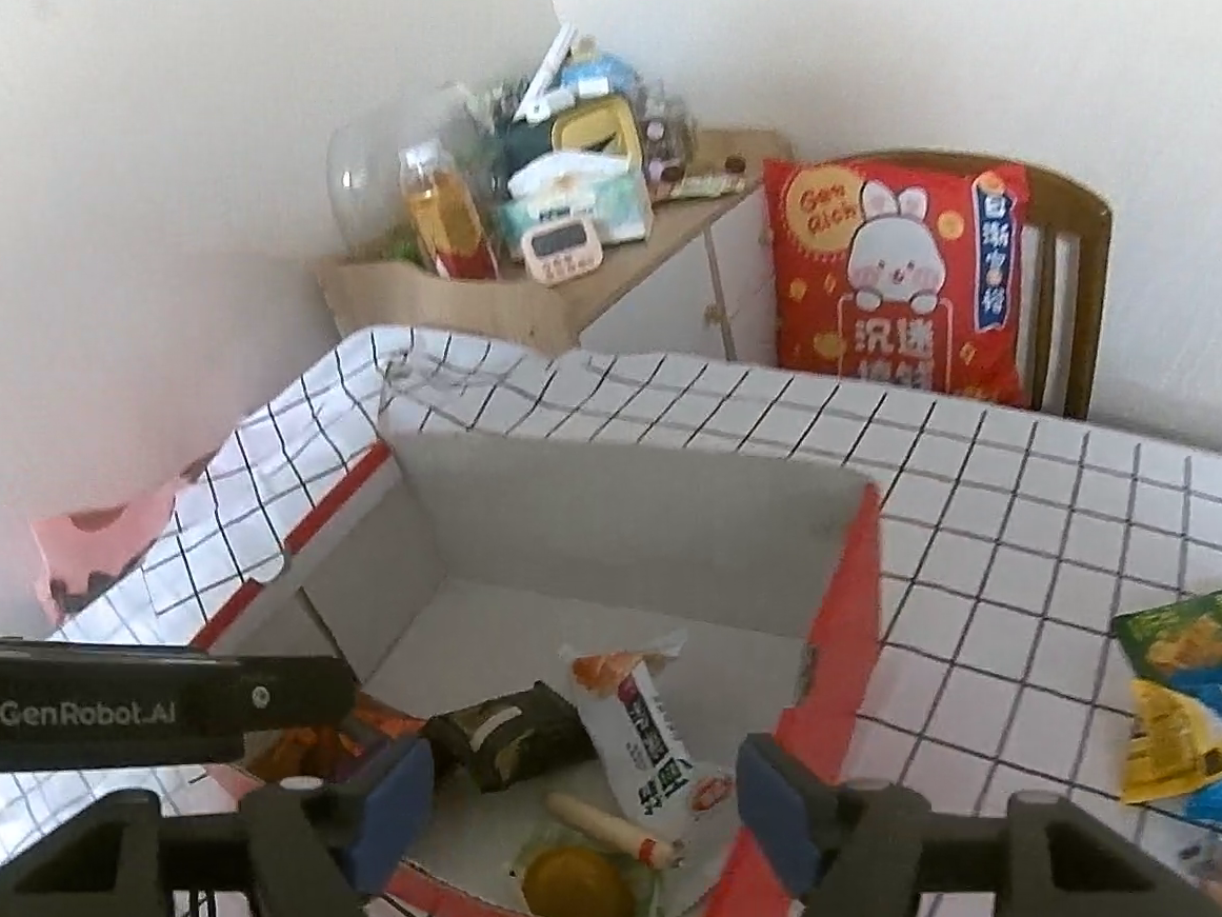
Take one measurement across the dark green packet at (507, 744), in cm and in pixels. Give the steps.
True span ≈ 4.0 cm
Opposite edges: (492, 699), (520, 783)
Apparent span = sqrt((520 - 492)^2 + (783 - 699)^2) = 89 px
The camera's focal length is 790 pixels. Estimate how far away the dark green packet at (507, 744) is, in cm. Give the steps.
Distance = focal length * true span / apparent span = 790 * 4.0 / 89 = 35.5 cm
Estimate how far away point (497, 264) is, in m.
0.760
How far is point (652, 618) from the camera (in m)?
0.423
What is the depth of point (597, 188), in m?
0.776
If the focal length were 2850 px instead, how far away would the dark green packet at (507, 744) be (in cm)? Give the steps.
Distance = focal length * true span / apparent span = 2850 * 4.0 / 89 = 128.1 cm
